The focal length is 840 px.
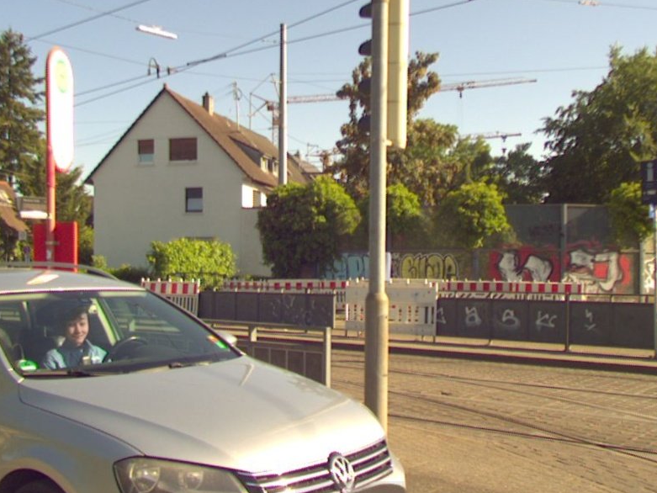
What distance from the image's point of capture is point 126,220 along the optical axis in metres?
48.0

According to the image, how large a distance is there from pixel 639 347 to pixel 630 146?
42.6 m

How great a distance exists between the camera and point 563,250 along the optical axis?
28675 mm

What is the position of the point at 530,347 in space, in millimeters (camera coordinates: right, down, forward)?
(3483, 1701, 14847)

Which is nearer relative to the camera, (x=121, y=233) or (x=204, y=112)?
(x=121, y=233)

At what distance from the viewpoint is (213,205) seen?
154ft

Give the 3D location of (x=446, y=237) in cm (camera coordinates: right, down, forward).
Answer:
(396, -28, 2893)

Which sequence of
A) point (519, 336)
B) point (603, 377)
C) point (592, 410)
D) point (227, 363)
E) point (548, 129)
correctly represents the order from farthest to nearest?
point (548, 129) → point (519, 336) → point (603, 377) → point (592, 410) → point (227, 363)

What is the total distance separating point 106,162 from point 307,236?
22.0 meters

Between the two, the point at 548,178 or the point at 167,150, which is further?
the point at 548,178

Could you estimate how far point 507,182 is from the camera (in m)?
53.9

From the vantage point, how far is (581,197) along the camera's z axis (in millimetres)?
51569

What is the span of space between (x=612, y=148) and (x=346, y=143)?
87.1ft

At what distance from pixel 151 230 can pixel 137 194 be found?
2.27 metres

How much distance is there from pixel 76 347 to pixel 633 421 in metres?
6.25

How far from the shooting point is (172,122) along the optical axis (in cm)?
4758

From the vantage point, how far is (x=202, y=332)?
489cm

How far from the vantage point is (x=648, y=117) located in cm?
5085

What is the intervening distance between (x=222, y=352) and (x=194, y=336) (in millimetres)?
213

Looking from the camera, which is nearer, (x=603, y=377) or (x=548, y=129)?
(x=603, y=377)

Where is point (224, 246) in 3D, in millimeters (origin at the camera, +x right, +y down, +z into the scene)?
(-5898, 15, 46639)

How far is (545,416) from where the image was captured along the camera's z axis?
9203mm

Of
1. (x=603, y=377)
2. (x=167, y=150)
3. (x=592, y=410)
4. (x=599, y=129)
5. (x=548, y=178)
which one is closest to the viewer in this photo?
(x=592, y=410)
